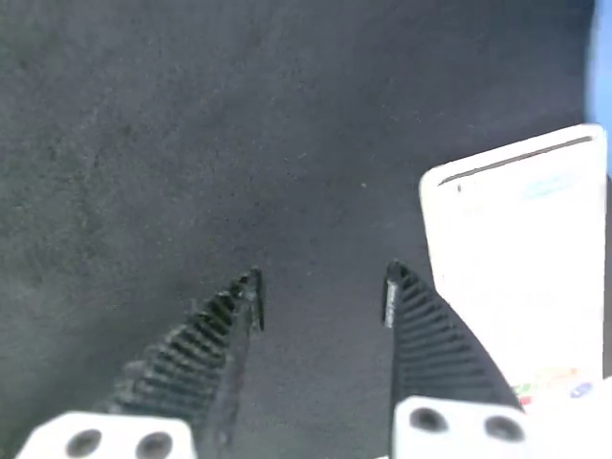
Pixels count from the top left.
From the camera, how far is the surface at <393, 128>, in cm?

17 centimeters

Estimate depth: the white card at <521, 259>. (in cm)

19 centimeters

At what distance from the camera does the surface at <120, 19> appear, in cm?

15 centimeters

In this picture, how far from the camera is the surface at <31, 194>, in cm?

17 centimeters

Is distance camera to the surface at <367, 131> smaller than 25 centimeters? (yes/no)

yes

